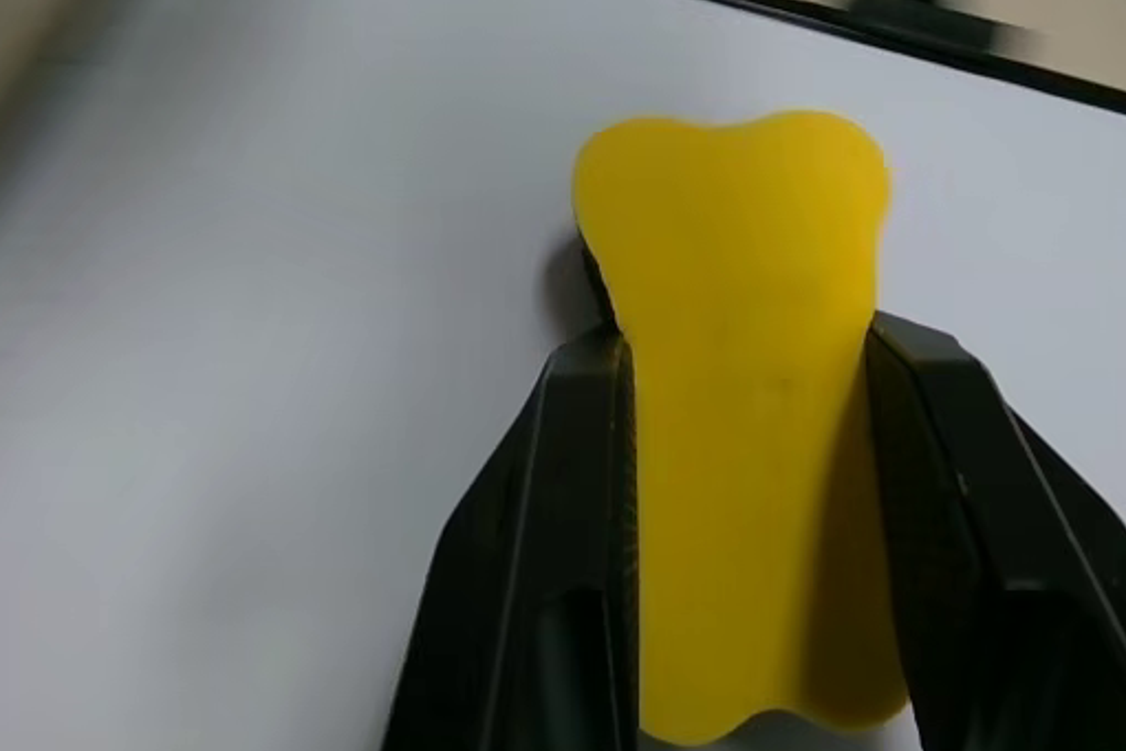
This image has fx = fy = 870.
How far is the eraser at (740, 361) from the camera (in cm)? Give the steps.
Actual size ≈ 6.4 cm
Edge pixels: (727, 123), (760, 712)
Size in the image = √((760 − 727)² + (712 − 123)²) = 590 px
Distance from the camera = focal length × actual size / size in the image = 870 × 6.4 / 590 = 9.4 cm
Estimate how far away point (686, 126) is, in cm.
10.4
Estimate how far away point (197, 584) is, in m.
0.09
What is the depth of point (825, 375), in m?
0.10
